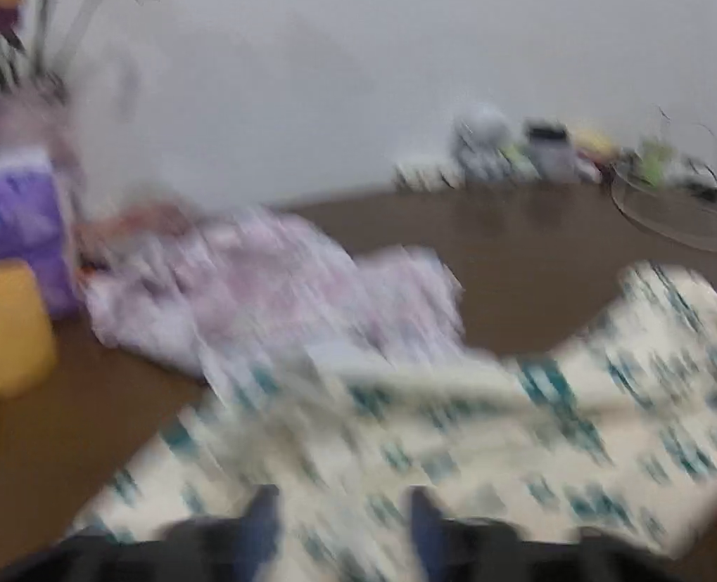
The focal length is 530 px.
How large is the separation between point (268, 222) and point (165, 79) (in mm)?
350

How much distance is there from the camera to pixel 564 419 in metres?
0.238

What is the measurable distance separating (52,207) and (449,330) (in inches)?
13.91

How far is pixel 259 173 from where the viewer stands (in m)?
0.739

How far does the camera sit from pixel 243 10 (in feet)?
2.104

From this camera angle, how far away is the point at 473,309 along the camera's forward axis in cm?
35.1

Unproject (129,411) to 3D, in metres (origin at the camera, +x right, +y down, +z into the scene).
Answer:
(-0.148, 0.074, 0.310)

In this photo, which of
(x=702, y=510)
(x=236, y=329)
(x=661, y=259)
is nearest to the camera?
(x=702, y=510)

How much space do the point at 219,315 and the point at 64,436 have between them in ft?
0.436

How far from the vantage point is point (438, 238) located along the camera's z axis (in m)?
0.460

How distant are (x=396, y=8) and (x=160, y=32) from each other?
35.4 centimetres

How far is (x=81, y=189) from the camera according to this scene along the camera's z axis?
0.620 m

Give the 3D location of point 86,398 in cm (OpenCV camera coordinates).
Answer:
(-19.2, 7.1, 33.0)

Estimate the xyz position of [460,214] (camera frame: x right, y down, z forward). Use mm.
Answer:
(99, -76, 506)

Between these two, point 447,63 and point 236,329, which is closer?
point 236,329

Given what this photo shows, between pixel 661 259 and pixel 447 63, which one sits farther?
pixel 447 63

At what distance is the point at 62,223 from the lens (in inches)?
16.69

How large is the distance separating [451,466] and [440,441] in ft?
0.044

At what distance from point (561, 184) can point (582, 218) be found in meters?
0.101

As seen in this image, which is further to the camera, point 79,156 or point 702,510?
point 79,156

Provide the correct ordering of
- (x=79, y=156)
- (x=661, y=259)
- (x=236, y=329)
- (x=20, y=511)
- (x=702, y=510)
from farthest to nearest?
(x=79, y=156) → (x=661, y=259) → (x=236, y=329) → (x=20, y=511) → (x=702, y=510)

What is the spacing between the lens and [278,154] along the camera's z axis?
743 mm

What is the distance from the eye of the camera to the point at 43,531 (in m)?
0.228
